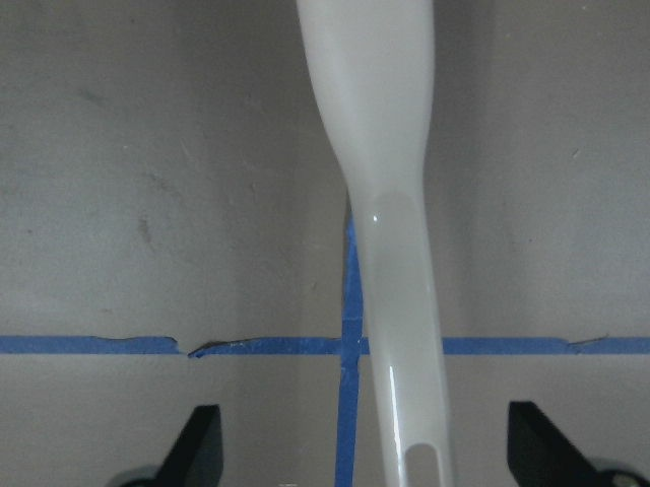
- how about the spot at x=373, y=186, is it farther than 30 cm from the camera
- no
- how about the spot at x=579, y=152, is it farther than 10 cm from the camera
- yes
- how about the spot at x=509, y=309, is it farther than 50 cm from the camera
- no
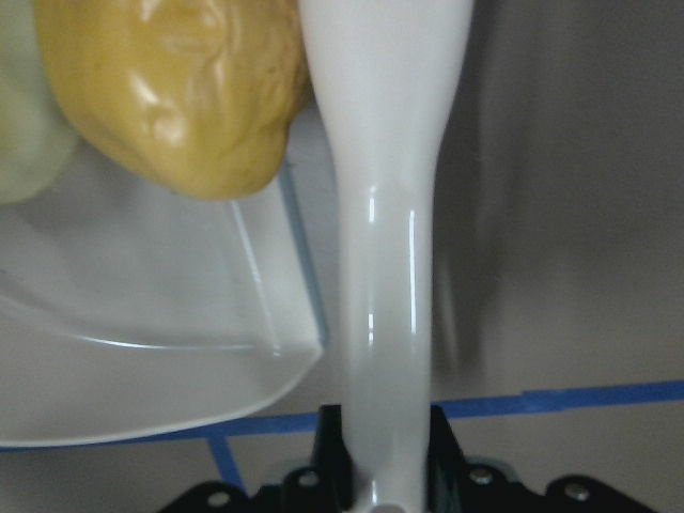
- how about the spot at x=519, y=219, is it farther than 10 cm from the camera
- yes
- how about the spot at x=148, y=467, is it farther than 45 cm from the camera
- no
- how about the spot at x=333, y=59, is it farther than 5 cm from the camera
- yes
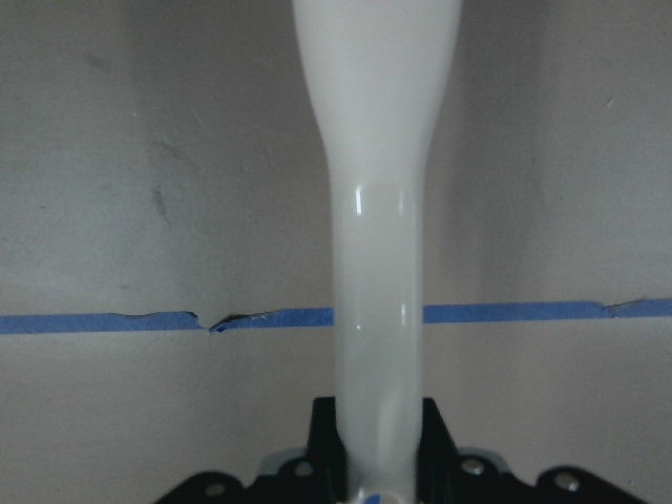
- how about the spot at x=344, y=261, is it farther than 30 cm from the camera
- no
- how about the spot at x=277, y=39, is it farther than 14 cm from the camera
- yes
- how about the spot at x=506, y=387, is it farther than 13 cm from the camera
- yes
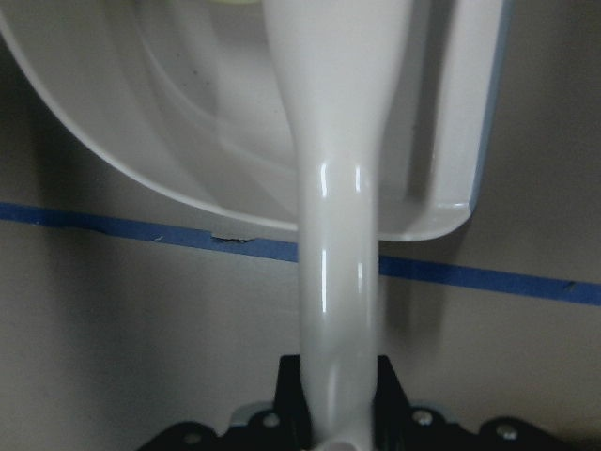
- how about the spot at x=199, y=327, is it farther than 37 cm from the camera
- no
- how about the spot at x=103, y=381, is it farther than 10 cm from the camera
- yes
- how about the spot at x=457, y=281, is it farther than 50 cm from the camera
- no
